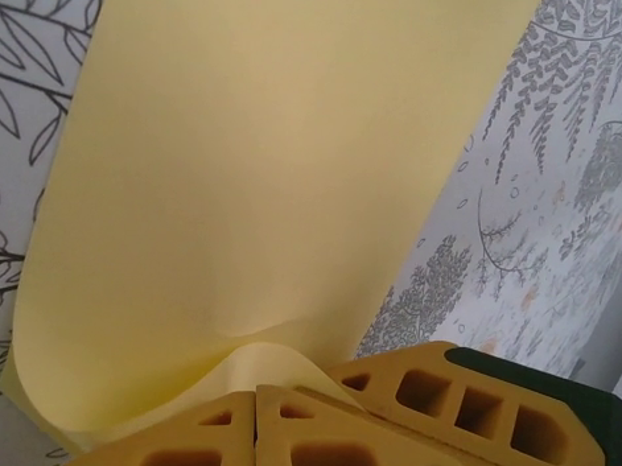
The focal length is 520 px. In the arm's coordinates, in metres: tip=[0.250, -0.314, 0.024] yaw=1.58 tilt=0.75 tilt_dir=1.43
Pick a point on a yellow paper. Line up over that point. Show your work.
Yellow paper: pixel (296, 61)
Going straight down, the gripper lands at: (214, 378)
Offset right in the image ≈ 0.023 m
Offset up in the image ≈ 0.056 m
Image right, in the arm's axes = (cos(yaw), sin(yaw)) = (cos(1.58), sin(1.58)) = (-0.009, 1.000)
Image up, in the arm's axes = (-sin(yaw), cos(yaw)) = (-1.000, -0.009)
Move = offset right × image right + offset up × image up = 0.023 × (-0.009, 1.000) + 0.056 × (-1.000, -0.009) = (-0.056, 0.022) m
Goal = tip + move = (0.250, -0.314) + (-0.056, 0.022) = (0.194, -0.292) m
Length of the move = √((-0.056)² + 0.022²) = 0.060 m
Lined up before the move (within 0.02 m)? 0.060 ≥ 0.02, so no
